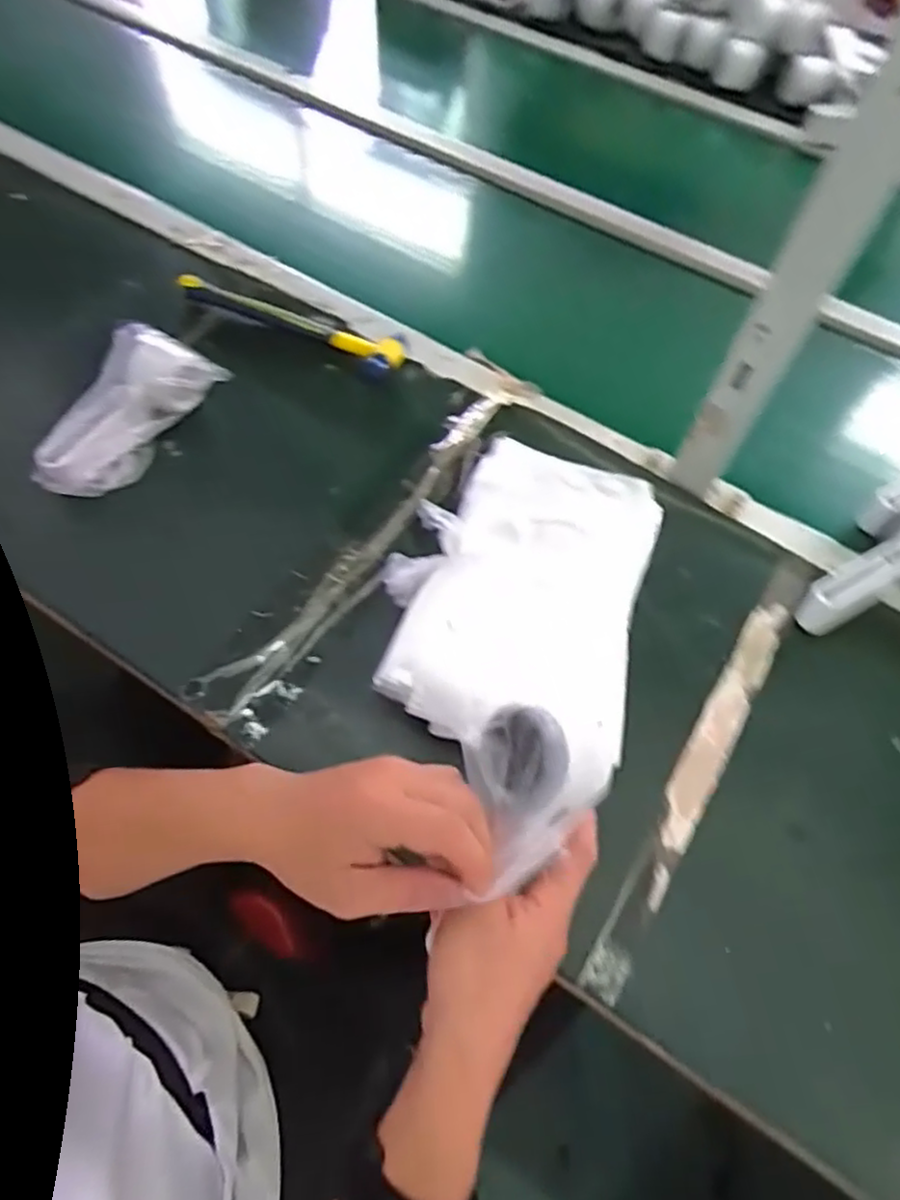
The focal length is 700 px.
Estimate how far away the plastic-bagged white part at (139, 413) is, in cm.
63.1
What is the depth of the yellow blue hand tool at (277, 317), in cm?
70.6
